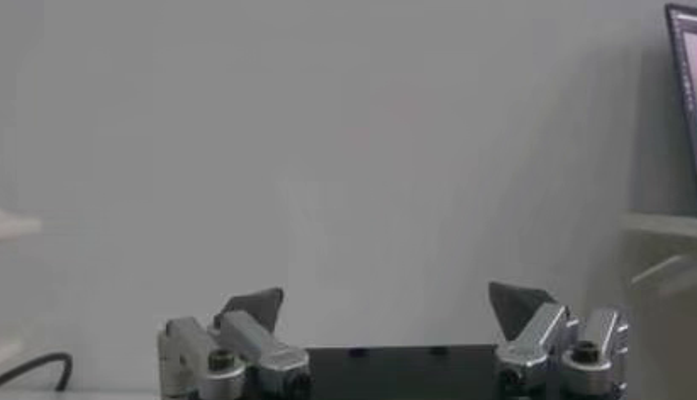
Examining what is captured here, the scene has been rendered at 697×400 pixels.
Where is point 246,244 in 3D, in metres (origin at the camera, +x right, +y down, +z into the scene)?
(-0.103, 0.045, 0.580)

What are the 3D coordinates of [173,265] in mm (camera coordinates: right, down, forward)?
(-174, 65, 570)

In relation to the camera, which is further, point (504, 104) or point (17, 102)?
point (504, 104)

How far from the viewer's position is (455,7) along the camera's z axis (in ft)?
1.992

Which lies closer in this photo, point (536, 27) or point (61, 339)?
point (61, 339)

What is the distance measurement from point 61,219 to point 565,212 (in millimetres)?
532

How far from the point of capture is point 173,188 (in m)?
0.568

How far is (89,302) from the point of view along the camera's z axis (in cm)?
56.0

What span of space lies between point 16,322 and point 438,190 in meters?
0.440

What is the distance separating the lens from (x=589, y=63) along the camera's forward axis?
63.4 cm

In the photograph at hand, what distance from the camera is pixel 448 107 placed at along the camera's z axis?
0.608 m

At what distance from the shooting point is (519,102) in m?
0.621

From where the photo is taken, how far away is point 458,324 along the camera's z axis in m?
0.613

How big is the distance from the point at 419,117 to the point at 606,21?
0.852ft

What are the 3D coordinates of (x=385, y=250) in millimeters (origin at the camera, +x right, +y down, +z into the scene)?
(41, 53, 601)

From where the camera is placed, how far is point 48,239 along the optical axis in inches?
21.78

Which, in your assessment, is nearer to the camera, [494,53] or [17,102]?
[17,102]

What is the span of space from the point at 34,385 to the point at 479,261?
46.3cm

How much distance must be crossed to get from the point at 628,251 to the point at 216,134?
18.96 inches

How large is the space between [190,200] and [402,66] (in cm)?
26.3

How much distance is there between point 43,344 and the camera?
1.828ft
